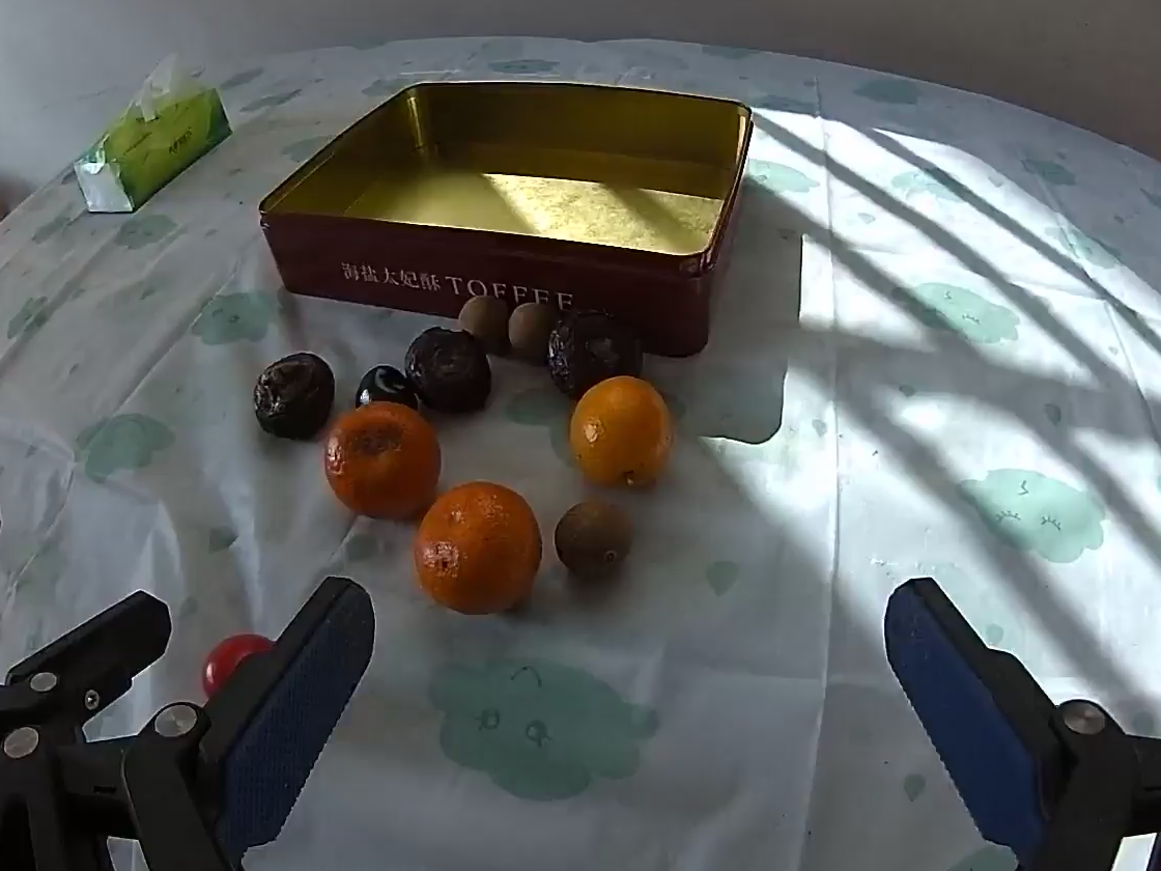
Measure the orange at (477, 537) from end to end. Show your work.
Real span ~ 4.0 cm
Endpoints: (477, 482), (477, 614)
Apparent span = 614 - 482 = 132 px
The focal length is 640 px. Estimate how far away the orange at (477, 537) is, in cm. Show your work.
Depth = focal length * real span / apparent span = 640 * 4.0 / 132 = 19.4 cm
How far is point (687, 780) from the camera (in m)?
0.16
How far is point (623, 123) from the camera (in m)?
0.38
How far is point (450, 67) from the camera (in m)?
0.54
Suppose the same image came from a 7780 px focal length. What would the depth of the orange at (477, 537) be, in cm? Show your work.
Depth = focal length * real span / apparent span = 7780 * 4.0 / 132 = 235.8 cm
